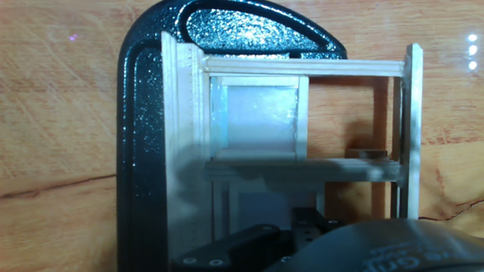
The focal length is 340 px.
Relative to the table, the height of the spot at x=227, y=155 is 2.4 cm.
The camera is 23.0 cm above the table.
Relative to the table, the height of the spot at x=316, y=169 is 3.4 cm.
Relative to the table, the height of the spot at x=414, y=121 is 4.2 cm.
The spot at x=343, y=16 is 0.0 cm above the table.
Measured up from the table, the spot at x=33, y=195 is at 0.0 cm.
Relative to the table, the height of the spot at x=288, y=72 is 3.0 cm.
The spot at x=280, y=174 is 3.2 cm above the table.
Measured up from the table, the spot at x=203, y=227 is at 2.8 cm.
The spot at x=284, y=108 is 2.5 cm above the table.
